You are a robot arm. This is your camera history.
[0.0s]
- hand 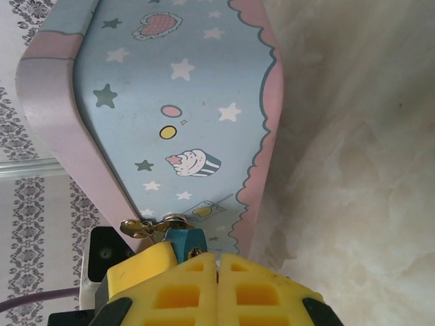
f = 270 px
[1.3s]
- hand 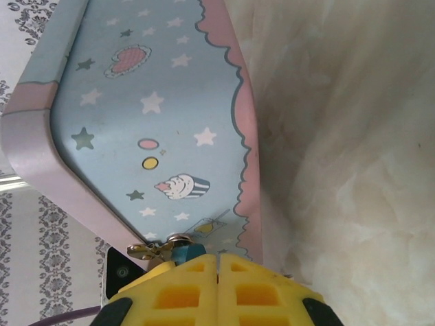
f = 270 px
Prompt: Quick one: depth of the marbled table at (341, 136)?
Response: Approximately 13.7 centimetres

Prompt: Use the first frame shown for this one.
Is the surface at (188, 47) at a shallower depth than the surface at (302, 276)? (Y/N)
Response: Y

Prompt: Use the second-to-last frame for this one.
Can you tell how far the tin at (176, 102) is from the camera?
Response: Approximately 7.8 centimetres

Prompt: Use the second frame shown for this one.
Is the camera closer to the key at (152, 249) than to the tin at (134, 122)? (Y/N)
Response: N

